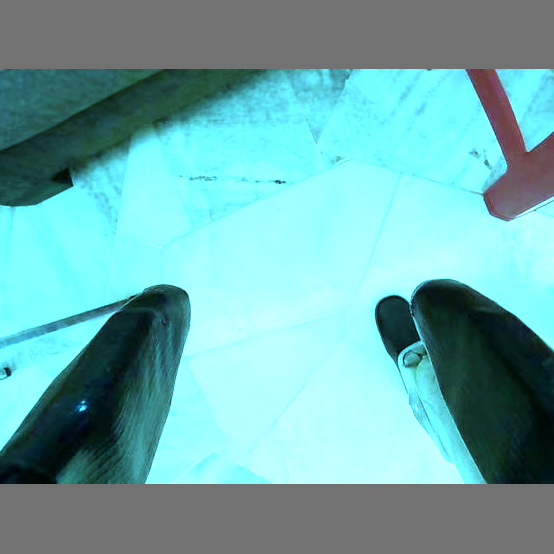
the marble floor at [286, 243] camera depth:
0.665 meters
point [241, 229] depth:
0.685 meters
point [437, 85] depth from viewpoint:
0.600 meters
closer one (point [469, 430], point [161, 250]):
point [469, 430]
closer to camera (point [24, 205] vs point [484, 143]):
point [484, 143]
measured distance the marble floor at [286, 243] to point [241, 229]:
0.092 meters
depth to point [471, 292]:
0.085 meters
